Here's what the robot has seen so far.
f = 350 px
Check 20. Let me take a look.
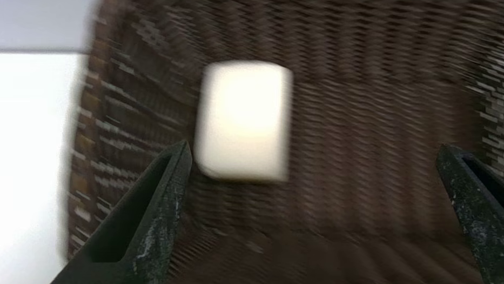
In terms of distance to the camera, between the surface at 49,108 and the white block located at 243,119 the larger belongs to the surface at 49,108.
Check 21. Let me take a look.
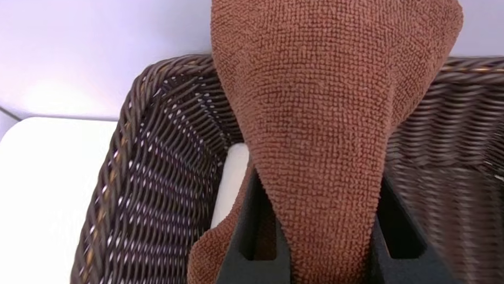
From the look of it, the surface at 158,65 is 25.0 centimeters from the camera.
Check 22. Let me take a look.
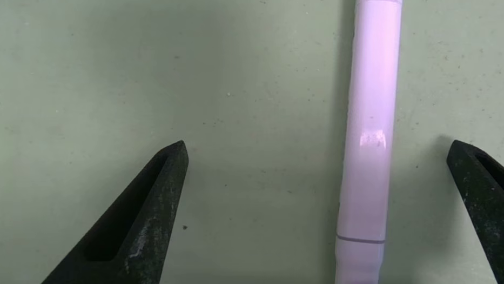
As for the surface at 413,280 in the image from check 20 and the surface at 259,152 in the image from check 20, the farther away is the surface at 259,152 in the image from check 20.
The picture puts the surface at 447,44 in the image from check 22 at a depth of 11.0 centimeters.
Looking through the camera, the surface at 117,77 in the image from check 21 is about 30.3 centimeters away.
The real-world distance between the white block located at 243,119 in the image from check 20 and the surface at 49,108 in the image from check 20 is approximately 19.1 centimeters.
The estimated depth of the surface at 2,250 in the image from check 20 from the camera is 29.8 centimeters.
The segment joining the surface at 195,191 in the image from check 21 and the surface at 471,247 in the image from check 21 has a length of 21.3 centimeters.
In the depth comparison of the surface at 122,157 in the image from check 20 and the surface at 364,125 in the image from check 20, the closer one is the surface at 122,157 in the image from check 20.
